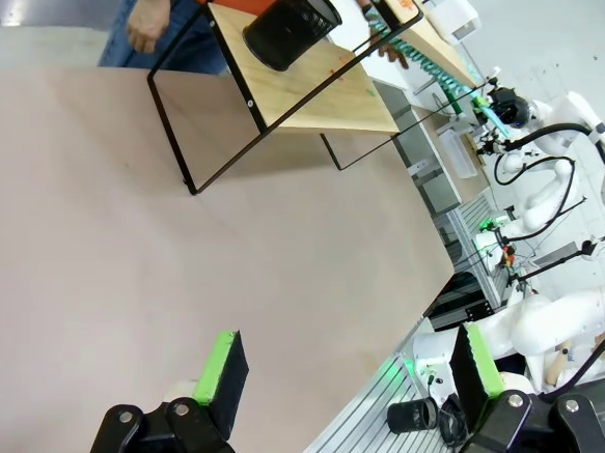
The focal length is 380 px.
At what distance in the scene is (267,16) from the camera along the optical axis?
1.329ft

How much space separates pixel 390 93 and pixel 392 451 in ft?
5.659

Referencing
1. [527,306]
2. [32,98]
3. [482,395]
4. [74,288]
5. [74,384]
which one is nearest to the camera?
[482,395]

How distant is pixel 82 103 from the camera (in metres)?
0.408

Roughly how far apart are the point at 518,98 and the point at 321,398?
0.796 meters

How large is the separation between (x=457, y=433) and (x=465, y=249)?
1.204 meters

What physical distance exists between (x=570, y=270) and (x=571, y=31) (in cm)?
259.1

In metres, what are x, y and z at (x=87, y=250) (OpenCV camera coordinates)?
(-0.228, 0.024, 0.354)

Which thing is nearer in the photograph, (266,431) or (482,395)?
(482,395)

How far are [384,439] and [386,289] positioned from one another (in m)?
0.366

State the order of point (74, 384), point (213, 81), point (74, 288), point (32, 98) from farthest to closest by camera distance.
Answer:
point (213, 81)
point (32, 98)
point (74, 288)
point (74, 384)

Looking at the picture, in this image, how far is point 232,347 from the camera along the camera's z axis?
129 millimetres

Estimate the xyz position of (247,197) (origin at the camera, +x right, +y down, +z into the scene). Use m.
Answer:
(-0.084, -0.044, 0.566)

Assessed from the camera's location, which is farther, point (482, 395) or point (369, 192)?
point (369, 192)

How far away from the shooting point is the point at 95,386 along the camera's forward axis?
30.2cm

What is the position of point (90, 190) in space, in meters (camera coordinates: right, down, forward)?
(-0.242, -0.042, 0.381)

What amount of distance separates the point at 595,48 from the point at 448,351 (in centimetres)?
395.5

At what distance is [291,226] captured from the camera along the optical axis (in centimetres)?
61.4

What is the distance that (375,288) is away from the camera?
28.29 inches

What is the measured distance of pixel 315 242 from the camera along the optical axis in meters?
0.646

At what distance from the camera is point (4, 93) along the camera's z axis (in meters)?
0.325

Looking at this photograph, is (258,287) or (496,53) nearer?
(258,287)

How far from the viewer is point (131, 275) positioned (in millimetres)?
382
